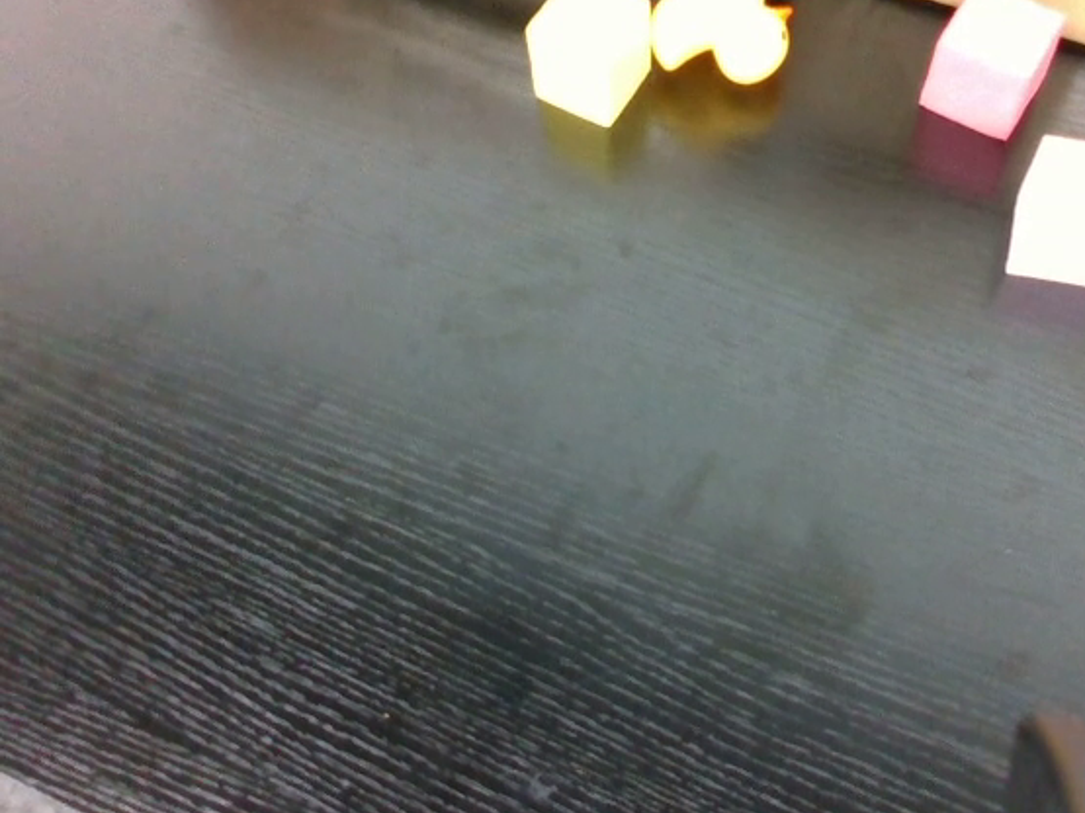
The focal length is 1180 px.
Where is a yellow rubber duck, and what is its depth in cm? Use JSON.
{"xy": [722, 26], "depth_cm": 48.9}
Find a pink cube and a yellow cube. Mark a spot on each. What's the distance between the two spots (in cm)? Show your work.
Pink cube: at (992, 59), depth ≈ 46.3 cm
Yellow cube: at (589, 51), depth ≈ 47.0 cm
Offset across the image ≈ 15.6 cm
Depth offset = 47.0 − 46.3 = 0.7 cm
Total distance = √(offset across the image² + depth offset²) = √(15.6² + 0.7²) = 15.6 cm
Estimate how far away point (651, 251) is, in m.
0.464
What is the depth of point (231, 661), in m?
0.396
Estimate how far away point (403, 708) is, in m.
0.388
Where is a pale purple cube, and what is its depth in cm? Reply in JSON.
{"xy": [1074, 210], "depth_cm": 42.7}
